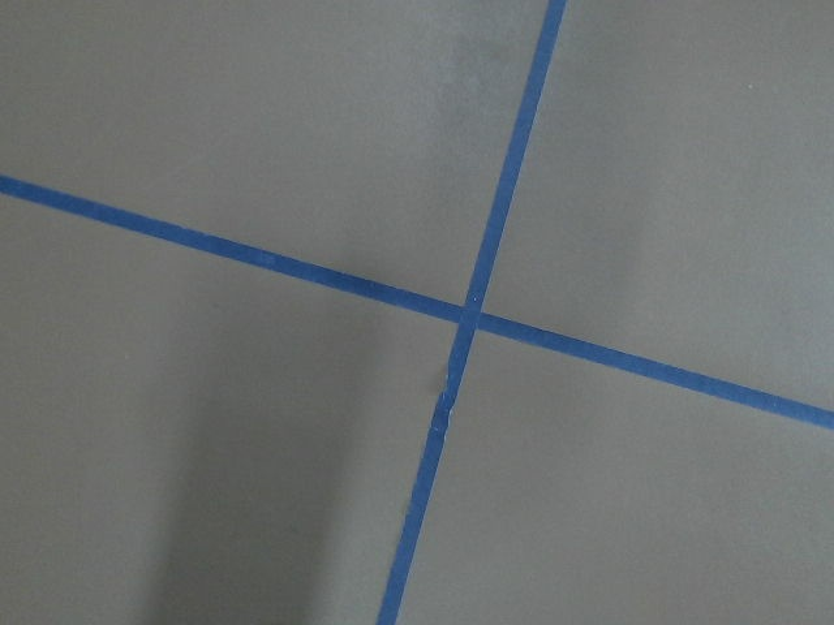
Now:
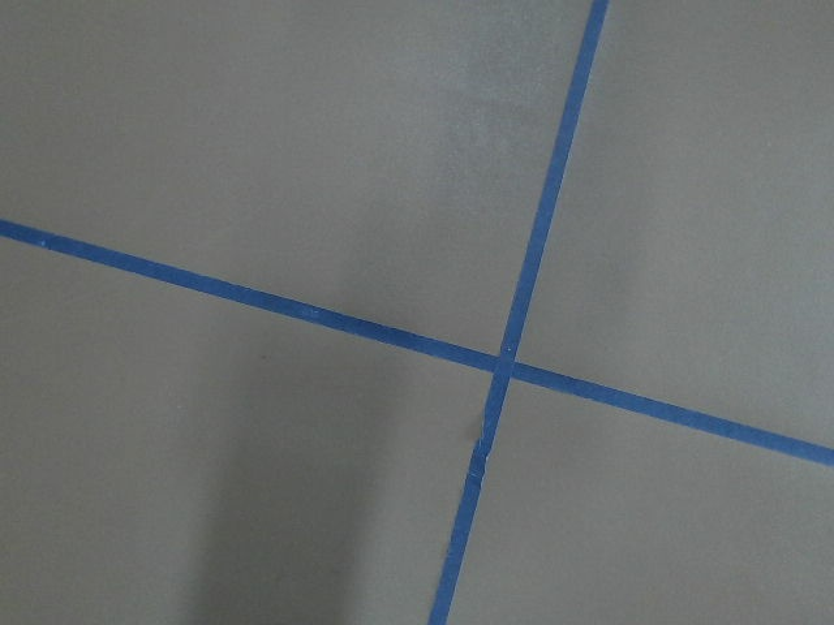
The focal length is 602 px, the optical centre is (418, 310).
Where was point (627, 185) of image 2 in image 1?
[602, 127]
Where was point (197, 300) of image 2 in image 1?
[145, 244]
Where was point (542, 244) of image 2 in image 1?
[512, 188]
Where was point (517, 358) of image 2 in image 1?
[484, 309]
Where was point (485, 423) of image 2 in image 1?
[449, 376]
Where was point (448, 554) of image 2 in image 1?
[409, 509]
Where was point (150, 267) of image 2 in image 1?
[95, 209]
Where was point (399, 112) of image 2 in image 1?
[362, 46]
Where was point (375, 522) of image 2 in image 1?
[333, 477]
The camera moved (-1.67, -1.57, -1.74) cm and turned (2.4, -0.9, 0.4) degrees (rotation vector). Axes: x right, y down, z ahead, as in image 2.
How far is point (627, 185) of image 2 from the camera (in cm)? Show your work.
Same point in image 1: (602, 127)
Lens distortion: small
Corrected for the turn = (602, 127) rotated by (-2.4, 0.9, -0.4) degrees = (609, 152)
Shift in y = 152 - 185 = -33 px
Pixels from centre = 152 - 310 = -158 px
Depth = (focal length · move down - pixels from centre · move ahead) / shift = (602 · (-1.57) - (-158) · (-1.74)) / (-33) = (-945.14 - 274.92) / (-33) = -1220.06 / (-33) = 37.0 cm
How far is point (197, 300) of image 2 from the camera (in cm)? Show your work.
Same point in image 1: (145, 244)
Lens distortion: small
Corrected for the turn = (145, 244) rotated by (-2.4, 0.9, -0.4) degrees = (157, 272)
Shift in x = 157 - 197 = -40 px
Pixels from centre = 157 - 418 = -261 px
Depth = (focal length · move right - pixels from centre · move ahead) / shift = (602 · (-1.67) - (-261) · (-1.74)) / (-40) = (-1005.34 - 454.14) / (-40) = -1459.48 / (-40) = 36.5 cm
